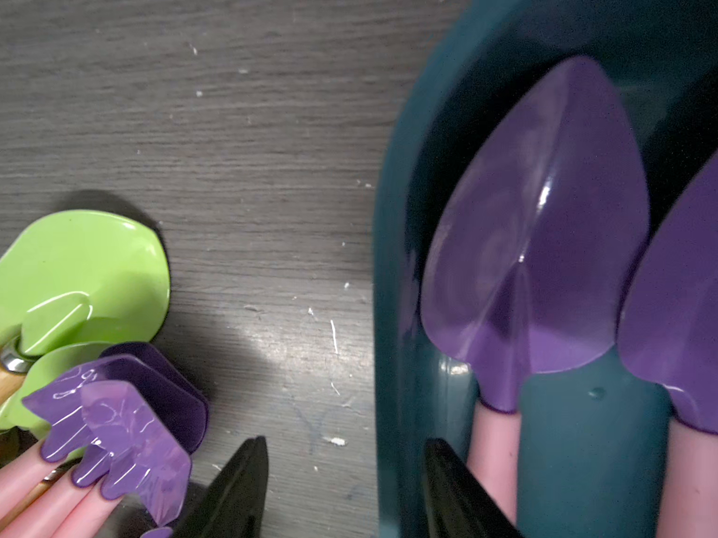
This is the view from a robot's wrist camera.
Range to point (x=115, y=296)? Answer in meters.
I'd say 0.157 meters.

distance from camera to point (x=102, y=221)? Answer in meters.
Maybe 0.142 meters.

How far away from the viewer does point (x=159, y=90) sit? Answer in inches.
5.1 inches, roughly.

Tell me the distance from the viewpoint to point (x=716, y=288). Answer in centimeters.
Depth: 9.4 centimeters.

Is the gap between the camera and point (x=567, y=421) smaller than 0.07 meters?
nope

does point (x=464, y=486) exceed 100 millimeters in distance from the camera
nope

